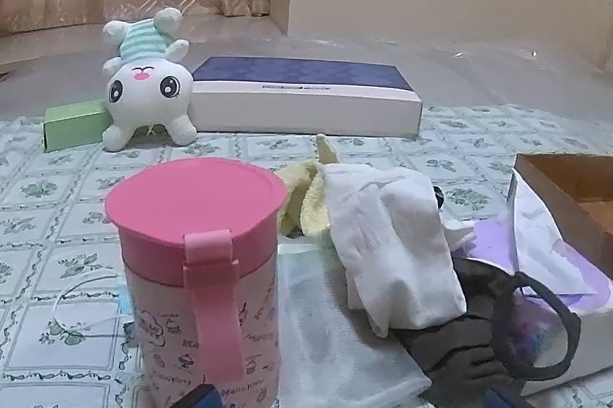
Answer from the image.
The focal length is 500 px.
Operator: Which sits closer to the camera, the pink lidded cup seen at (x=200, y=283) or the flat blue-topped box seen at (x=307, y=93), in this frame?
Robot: The pink lidded cup.
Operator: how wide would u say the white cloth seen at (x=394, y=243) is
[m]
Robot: 0.069 meters.
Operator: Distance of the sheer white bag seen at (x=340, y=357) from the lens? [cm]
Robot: 30.9 centimeters.
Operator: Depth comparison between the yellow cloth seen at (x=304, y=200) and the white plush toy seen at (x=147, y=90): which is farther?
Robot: The white plush toy.
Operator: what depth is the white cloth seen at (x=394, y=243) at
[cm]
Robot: 31.2 centimeters.
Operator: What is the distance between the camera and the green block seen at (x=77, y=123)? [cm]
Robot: 58.6 centimeters.
